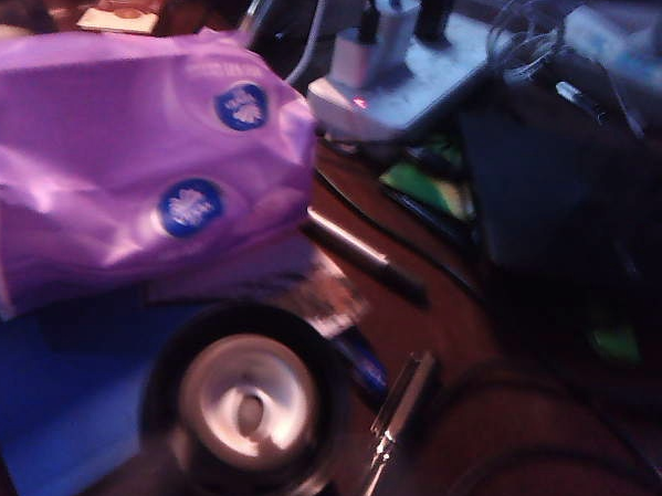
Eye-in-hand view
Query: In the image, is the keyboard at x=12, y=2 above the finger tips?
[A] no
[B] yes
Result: [B] yes
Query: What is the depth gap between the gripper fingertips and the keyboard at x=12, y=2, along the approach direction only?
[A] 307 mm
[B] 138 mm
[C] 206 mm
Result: [A] 307 mm
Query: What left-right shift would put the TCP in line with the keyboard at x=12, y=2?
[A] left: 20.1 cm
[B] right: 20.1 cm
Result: [A] left: 20.1 cm
